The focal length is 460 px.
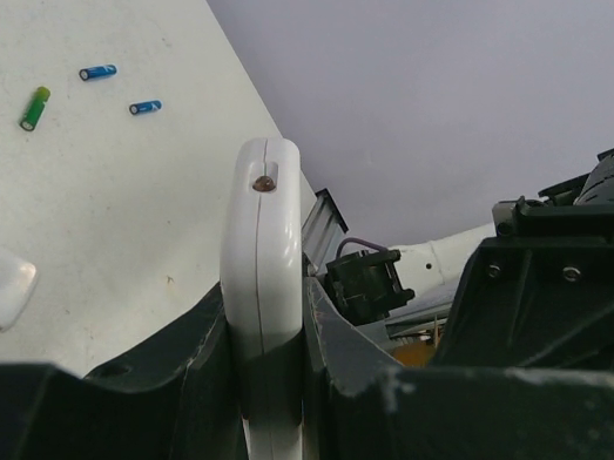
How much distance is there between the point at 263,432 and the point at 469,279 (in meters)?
0.120

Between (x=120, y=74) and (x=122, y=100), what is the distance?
0.107 ft

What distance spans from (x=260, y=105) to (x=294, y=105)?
0.069 m

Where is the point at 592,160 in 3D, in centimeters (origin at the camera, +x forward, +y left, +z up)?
(73.1, -44.3, 10.9)

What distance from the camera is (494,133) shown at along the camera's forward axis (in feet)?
2.440

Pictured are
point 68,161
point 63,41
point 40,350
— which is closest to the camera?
point 40,350

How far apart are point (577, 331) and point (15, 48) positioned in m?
0.425

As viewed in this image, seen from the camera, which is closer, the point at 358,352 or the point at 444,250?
the point at 358,352

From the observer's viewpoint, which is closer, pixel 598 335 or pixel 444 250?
pixel 598 335

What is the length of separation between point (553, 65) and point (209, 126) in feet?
1.657

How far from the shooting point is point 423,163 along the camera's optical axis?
78.9 cm

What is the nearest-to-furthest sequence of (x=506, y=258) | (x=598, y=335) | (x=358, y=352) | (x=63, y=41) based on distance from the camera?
(x=358, y=352)
(x=598, y=335)
(x=506, y=258)
(x=63, y=41)

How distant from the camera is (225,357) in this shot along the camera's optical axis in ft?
0.326

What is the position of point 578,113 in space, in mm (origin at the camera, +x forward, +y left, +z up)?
(706, -408, 176)

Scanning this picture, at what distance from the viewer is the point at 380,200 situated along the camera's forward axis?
83.7 centimetres

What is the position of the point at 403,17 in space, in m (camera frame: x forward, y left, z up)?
(0.690, -0.143, 0.317)

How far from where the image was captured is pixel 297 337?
103 millimetres

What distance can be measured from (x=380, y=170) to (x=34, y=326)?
2.045 ft

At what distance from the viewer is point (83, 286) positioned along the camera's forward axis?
0.341 meters

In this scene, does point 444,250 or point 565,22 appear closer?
point 444,250

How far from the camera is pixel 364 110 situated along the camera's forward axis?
30.22 inches

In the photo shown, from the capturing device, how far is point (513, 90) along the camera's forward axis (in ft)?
2.327

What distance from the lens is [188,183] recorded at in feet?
1.650
